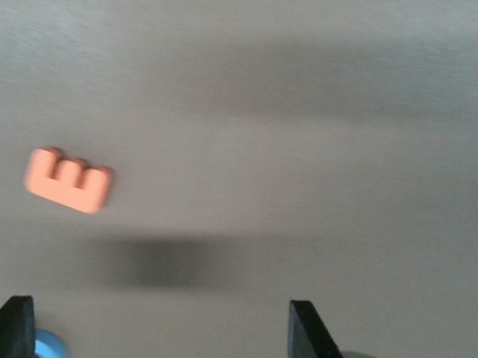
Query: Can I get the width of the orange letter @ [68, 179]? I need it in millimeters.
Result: Around 22 mm across.
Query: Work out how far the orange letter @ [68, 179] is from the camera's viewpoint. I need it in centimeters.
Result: Roughly 18.4 cm.
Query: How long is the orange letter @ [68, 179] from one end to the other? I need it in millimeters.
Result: About 36 mm.
